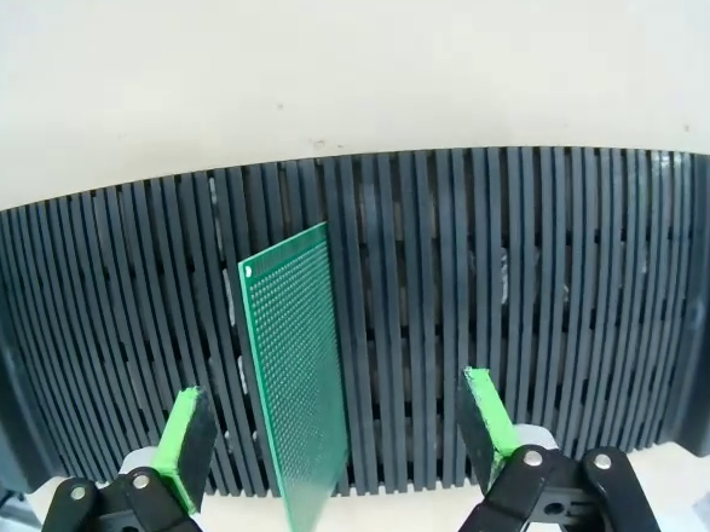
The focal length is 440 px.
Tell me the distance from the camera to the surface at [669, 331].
195 millimeters
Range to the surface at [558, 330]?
192 millimeters
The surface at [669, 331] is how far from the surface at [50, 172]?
353 millimeters
